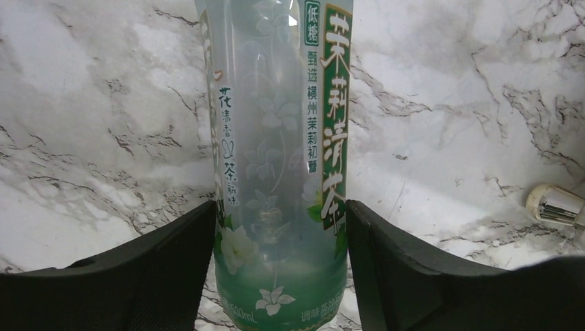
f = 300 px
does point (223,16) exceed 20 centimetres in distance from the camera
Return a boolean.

False

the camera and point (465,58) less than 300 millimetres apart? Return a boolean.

True

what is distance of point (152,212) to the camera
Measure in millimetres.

166 millimetres

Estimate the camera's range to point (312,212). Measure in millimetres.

113 millimetres

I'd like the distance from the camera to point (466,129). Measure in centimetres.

18.9 centimetres

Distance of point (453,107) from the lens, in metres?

0.183 metres

